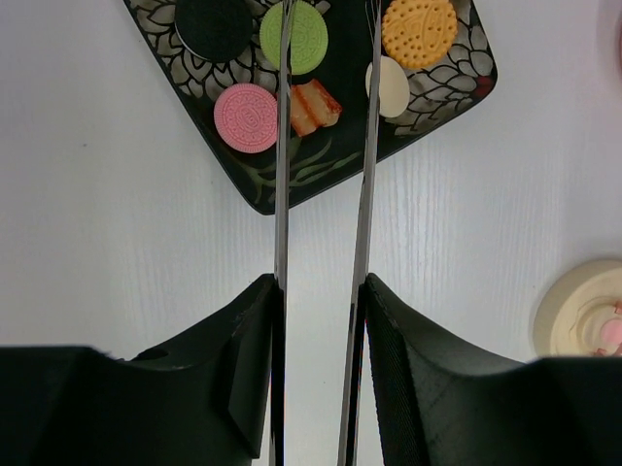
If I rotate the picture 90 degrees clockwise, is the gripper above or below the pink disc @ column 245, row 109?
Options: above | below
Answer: below
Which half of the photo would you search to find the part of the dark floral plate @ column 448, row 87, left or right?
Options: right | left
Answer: right
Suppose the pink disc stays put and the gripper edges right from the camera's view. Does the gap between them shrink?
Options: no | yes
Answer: no
